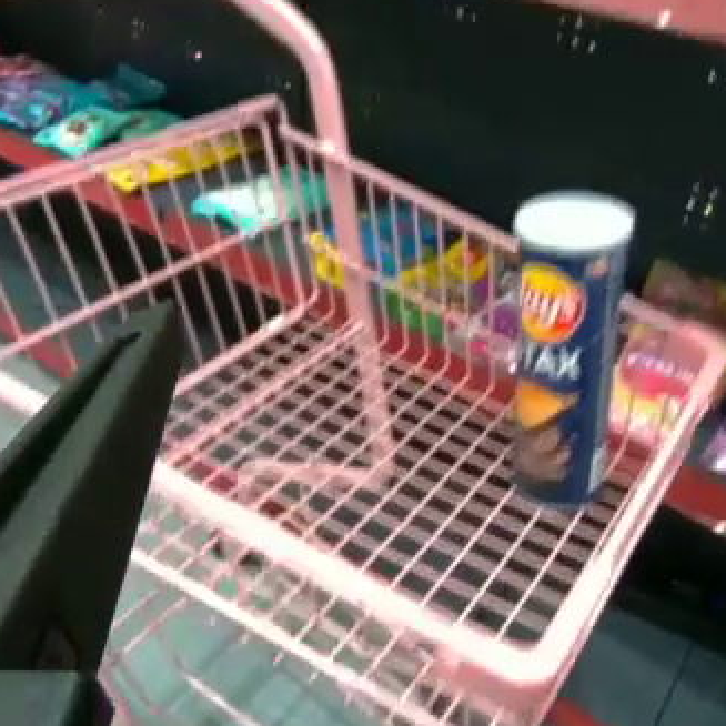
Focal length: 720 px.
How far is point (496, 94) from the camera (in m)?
0.95
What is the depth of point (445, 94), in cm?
99.4
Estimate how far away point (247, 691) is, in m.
1.00
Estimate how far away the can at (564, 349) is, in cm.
44.7
